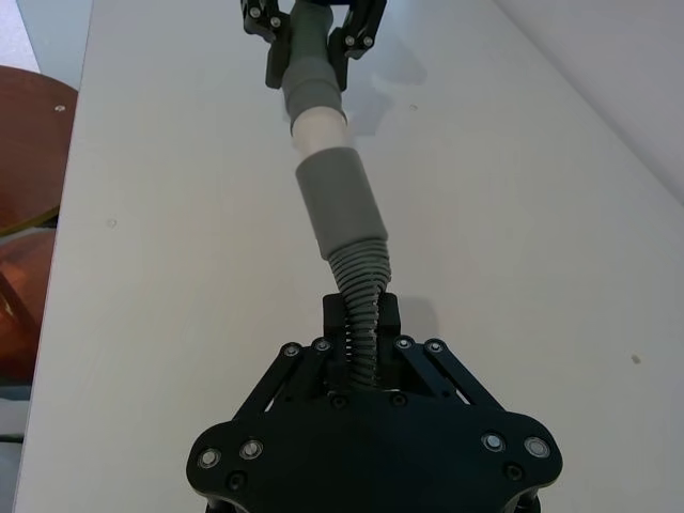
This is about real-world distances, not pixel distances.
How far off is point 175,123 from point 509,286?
10.21 inches

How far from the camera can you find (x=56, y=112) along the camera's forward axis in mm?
595

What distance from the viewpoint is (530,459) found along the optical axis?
0.102 m

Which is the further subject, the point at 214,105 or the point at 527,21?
the point at 527,21

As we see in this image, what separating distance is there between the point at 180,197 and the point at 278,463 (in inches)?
7.82

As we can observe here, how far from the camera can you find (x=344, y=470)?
0.099 metres

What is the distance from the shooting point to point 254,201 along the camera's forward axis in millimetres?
268

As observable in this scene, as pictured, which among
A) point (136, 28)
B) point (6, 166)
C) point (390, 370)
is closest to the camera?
point (390, 370)

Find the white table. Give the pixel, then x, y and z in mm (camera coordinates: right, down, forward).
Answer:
[513,214], at (134, -33, 332)

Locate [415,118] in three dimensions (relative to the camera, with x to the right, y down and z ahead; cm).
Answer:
(6.5, -12.6, 38.1)

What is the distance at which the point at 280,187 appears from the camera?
27.8cm

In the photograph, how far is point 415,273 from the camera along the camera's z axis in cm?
27.4

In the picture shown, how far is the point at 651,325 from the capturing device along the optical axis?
28.7cm

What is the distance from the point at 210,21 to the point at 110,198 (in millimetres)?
225

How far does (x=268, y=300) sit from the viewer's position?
0.226 m

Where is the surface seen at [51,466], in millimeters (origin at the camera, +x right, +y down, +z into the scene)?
(-115, 83, 164)

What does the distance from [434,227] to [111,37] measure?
307 mm

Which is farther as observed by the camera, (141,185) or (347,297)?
(141,185)
